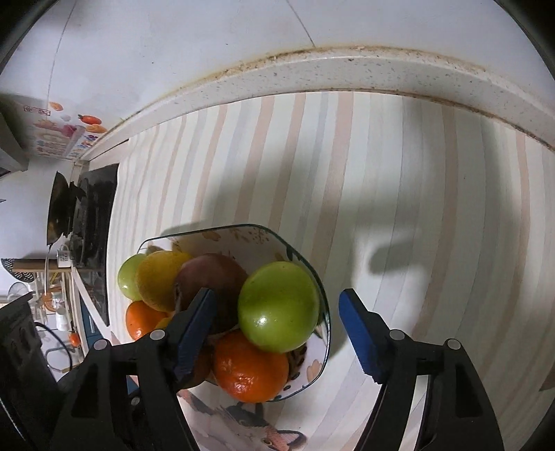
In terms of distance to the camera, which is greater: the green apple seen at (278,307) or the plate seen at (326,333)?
plate
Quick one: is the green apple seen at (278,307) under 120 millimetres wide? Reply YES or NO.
YES
